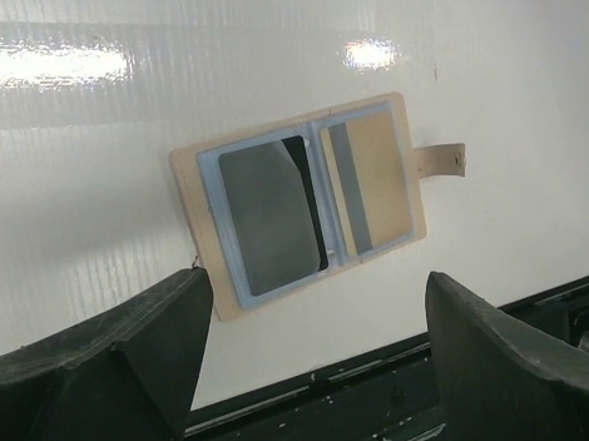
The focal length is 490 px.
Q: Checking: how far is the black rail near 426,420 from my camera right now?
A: 374 mm
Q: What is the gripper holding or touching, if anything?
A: The gripper does not appear to be holding anything.
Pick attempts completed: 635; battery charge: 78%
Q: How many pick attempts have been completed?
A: 635 pick attempts have been completed.
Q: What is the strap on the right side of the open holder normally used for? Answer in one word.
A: Fastening
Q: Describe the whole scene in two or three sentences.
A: An open beige card holder with clear plastic sleeves lies on a shiny white surface. One side shows a dark grey card with a black strip, and the other shows a tan card with a grey stripe. Two dark gripper fingers reach in from the bottom corners, and a black edge runs along the lower part of the view.
